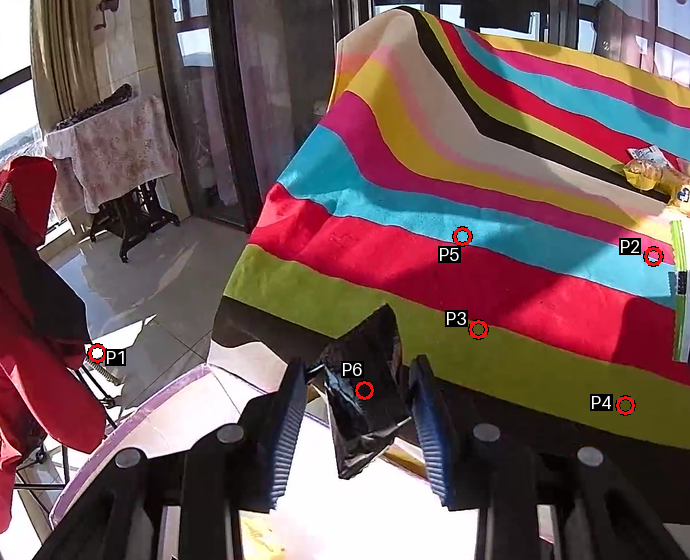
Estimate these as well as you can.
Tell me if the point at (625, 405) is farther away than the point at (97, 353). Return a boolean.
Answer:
false
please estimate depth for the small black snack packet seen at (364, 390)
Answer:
Looks like 10.1 centimetres.
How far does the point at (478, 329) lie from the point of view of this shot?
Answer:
Its depth is about 16.9 centimetres.
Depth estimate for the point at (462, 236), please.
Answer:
The camera is 23.8 centimetres from the point at (462, 236).
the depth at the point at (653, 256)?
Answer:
Approximately 20.8 centimetres.
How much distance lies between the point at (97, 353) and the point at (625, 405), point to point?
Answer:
148.3 centimetres
